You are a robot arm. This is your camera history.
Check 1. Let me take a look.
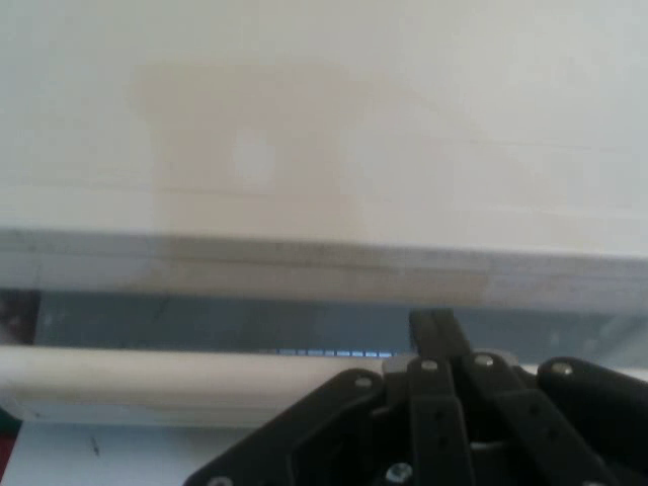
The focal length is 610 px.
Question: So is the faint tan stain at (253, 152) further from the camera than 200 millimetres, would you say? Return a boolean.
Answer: True

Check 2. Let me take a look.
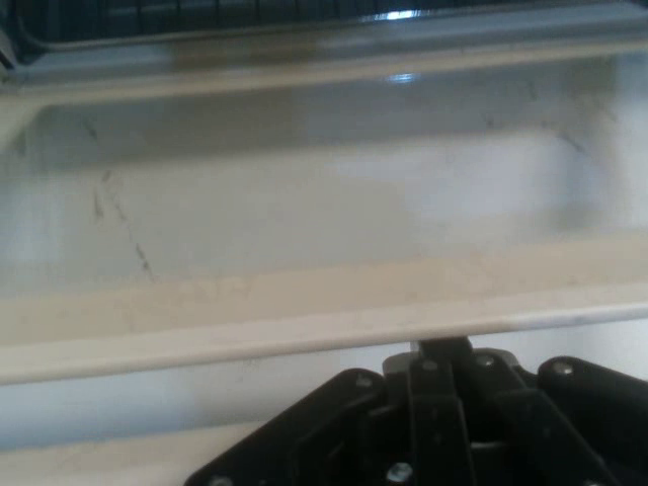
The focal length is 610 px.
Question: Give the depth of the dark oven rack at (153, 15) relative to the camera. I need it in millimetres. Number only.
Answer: 377

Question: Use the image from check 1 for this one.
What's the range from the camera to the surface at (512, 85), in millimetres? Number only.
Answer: 296

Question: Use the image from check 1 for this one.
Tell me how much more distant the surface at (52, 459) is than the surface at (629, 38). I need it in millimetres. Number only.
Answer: 163

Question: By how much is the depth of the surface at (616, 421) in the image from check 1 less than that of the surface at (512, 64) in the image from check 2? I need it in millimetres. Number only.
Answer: 268

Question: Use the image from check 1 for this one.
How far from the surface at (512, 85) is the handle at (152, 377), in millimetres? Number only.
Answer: 210

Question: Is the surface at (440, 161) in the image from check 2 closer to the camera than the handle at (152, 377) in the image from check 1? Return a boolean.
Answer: False

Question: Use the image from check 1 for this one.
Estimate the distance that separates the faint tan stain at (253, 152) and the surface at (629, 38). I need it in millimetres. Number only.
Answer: 209

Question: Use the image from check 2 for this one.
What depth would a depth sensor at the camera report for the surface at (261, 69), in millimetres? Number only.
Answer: 370

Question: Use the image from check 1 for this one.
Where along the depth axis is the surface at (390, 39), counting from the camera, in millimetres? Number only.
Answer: 304

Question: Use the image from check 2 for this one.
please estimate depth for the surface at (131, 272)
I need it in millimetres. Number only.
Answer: 360

